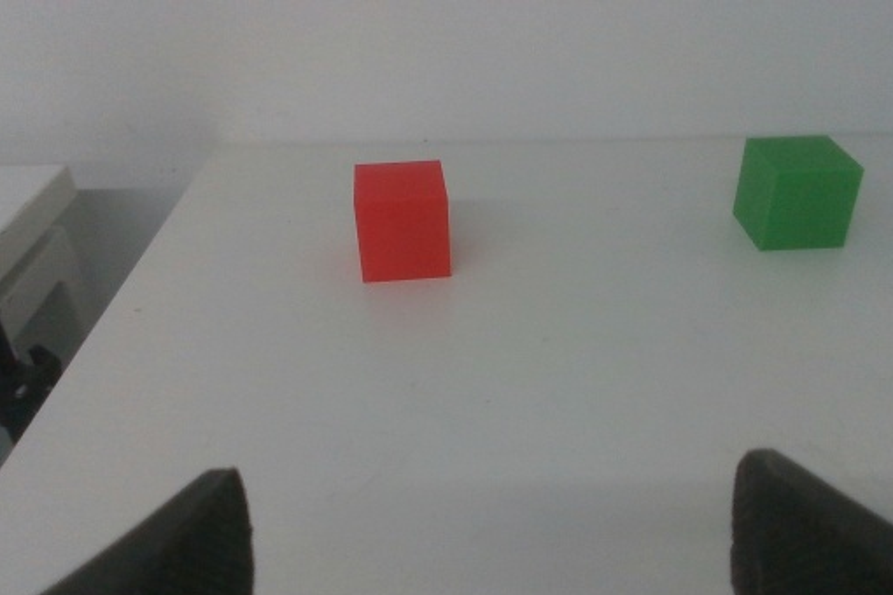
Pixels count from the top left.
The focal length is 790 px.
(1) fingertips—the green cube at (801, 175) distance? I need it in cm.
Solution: 39 centimeters
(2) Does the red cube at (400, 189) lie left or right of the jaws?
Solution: Left
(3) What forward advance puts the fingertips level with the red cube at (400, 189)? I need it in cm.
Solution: 34 centimeters
